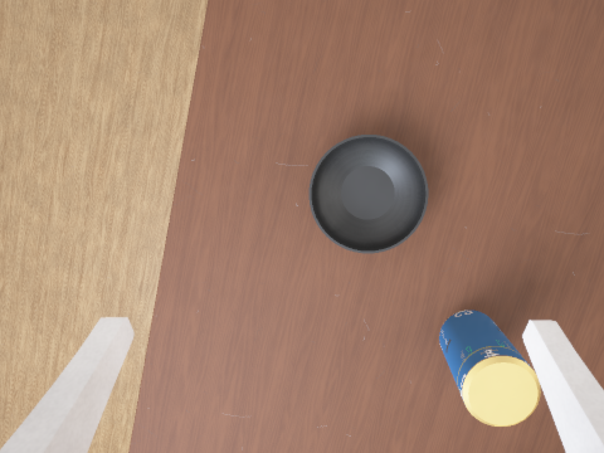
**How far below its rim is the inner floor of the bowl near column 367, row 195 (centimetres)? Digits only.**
3.2

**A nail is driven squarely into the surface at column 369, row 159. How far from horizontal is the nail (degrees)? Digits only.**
63

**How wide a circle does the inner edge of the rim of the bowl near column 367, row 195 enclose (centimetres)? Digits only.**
11.7

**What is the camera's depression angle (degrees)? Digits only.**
78

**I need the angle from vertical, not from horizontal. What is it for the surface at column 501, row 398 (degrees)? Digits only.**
90

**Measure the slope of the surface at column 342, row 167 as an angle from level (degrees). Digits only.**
29

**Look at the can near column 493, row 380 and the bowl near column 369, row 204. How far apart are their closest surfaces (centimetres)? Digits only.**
10.7

